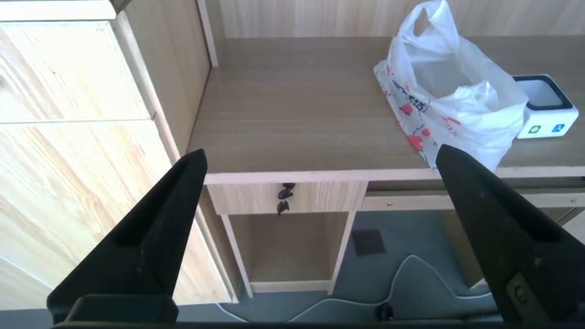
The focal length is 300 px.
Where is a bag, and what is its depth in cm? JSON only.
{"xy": [458, 100], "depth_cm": 42.7}
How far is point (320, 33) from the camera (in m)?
0.773
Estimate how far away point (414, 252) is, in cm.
112.7
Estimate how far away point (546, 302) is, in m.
0.070
